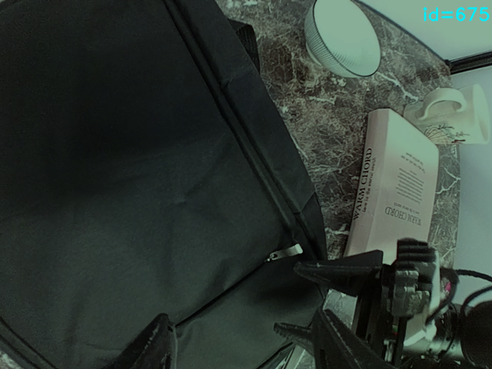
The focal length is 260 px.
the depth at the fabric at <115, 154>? ~6.1 inches
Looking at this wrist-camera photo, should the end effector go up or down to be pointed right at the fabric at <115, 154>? Up
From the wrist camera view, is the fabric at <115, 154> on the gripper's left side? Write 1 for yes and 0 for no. 1
